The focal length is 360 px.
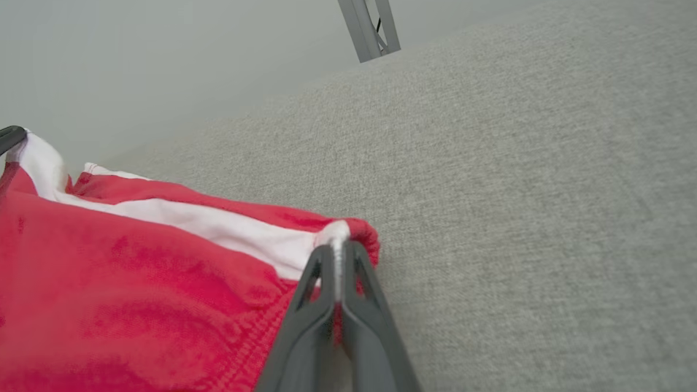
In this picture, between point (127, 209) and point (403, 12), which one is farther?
point (403, 12)

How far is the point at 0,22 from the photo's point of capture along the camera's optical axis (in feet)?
1.633

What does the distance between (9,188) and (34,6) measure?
474 millimetres

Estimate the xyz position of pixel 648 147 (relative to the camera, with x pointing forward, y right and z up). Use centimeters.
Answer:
(12.4, 10.1, 1.6)

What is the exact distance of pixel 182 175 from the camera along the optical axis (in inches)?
9.00

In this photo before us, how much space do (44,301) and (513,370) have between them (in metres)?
0.182

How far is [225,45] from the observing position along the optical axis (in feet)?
1.720

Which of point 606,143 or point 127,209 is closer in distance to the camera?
point 606,143

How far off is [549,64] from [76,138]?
77.1 centimetres

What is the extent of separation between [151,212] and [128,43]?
492 millimetres

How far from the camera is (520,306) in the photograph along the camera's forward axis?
0.101 metres

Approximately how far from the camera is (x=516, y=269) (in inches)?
4.26

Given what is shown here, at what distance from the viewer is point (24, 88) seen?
22.54 inches

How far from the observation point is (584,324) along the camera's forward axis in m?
0.092

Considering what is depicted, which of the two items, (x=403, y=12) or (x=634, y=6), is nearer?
(x=634, y=6)

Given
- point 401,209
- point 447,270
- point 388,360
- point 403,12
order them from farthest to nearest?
1. point 403,12
2. point 401,209
3. point 447,270
4. point 388,360

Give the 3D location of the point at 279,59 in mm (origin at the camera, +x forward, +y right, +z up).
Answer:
(538, -106, 207)

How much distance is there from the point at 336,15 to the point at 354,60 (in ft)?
0.224

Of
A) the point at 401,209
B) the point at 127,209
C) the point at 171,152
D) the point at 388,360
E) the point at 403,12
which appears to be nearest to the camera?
the point at 388,360

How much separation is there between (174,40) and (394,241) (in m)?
0.539

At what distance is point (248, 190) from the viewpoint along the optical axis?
0.185m

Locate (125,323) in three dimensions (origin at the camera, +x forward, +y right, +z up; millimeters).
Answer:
(126, -81, -47)

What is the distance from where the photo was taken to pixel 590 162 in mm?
127
